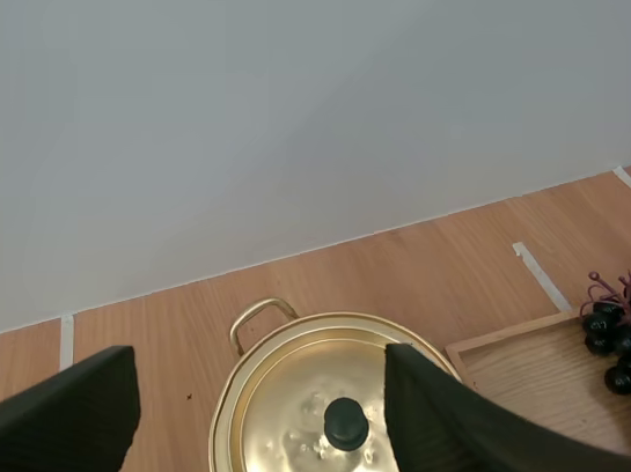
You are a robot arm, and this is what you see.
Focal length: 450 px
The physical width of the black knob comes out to one inch.
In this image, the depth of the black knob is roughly ten inches.
